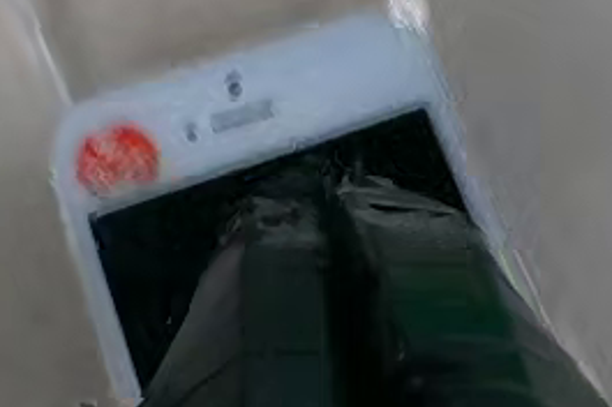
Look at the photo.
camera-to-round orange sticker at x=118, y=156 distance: 5 inches
